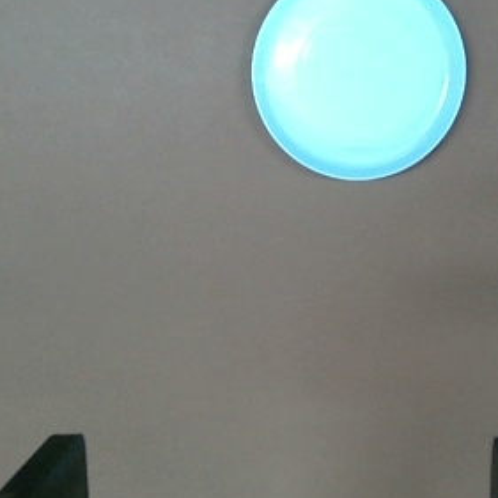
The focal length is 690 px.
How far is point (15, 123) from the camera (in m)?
0.638
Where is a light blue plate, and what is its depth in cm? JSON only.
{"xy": [358, 66], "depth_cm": 60.6}
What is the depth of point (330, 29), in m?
0.601
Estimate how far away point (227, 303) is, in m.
0.656
